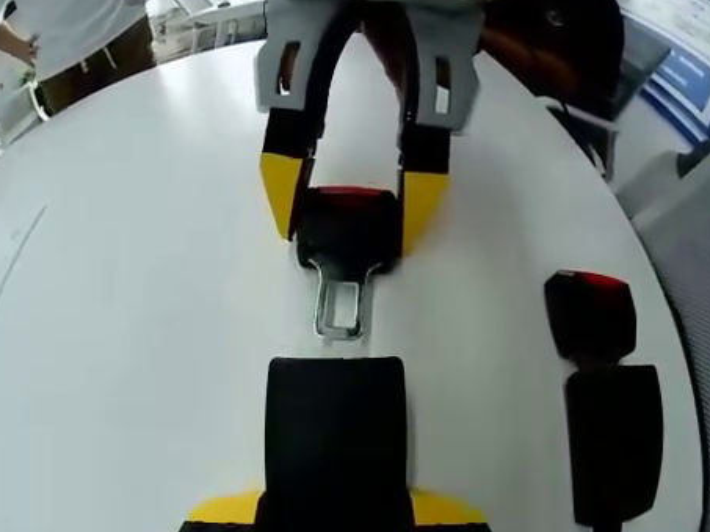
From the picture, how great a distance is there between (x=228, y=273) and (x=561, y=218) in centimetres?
22.7

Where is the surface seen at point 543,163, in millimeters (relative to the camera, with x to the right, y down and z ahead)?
(165, -98, 253)

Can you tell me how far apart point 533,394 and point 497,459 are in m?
0.04

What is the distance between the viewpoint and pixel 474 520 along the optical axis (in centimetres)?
6.6

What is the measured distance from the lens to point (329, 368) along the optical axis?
11.1 cm

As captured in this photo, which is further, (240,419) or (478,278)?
(478,278)

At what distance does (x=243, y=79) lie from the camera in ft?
1.18

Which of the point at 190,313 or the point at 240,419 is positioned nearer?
the point at 240,419

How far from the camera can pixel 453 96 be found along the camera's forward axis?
0.441 feet

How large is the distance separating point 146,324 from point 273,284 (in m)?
0.07

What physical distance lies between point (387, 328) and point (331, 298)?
0.03m

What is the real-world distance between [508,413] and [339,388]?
83 millimetres

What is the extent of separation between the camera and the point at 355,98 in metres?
0.30

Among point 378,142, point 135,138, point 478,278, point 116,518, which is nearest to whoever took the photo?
point 116,518

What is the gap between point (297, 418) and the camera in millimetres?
100

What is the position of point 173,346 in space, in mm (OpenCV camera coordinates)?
(-92, 37, 146)

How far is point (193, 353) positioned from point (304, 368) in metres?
0.07

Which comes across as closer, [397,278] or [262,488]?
[262,488]

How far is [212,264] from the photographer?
0.578 feet

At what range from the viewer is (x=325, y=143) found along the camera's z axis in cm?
24.8

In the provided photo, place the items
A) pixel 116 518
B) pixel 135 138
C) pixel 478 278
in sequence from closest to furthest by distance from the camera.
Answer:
1. pixel 116 518
2. pixel 478 278
3. pixel 135 138

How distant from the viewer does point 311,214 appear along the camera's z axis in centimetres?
17.1

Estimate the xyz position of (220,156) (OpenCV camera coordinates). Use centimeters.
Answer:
(-10.5, -9.3, 24.3)
